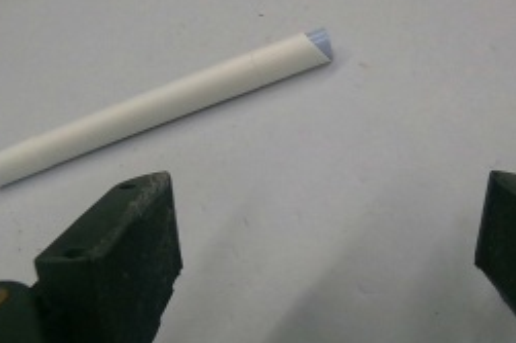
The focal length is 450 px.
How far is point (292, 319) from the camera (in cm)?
11.9
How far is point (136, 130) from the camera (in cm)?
16.9
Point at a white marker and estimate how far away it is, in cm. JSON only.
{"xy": [301, 52], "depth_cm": 15.6}
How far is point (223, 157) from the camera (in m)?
0.15
